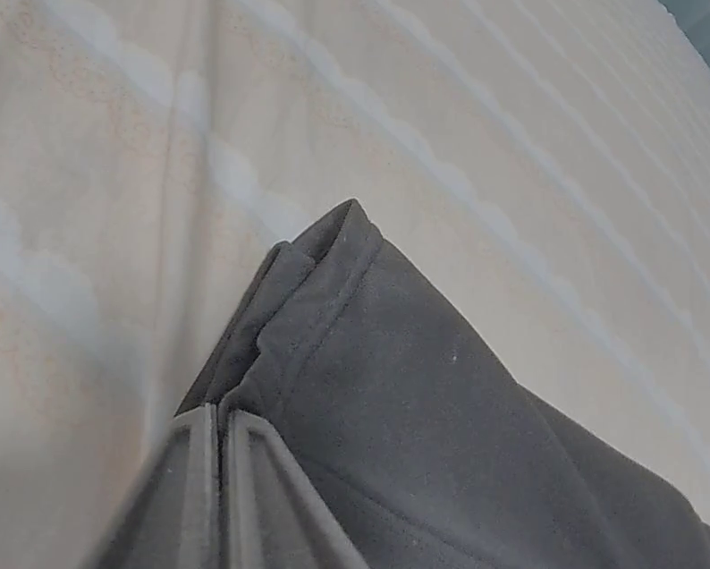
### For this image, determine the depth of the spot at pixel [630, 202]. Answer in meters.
0.330 m

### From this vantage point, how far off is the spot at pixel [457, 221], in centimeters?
20.8 cm

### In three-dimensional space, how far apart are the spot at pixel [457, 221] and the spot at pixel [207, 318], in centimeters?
12.2 cm

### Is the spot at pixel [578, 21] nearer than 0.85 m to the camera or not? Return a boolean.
true

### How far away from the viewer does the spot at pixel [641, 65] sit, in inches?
20.2 in

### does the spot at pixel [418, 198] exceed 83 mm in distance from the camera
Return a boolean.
true

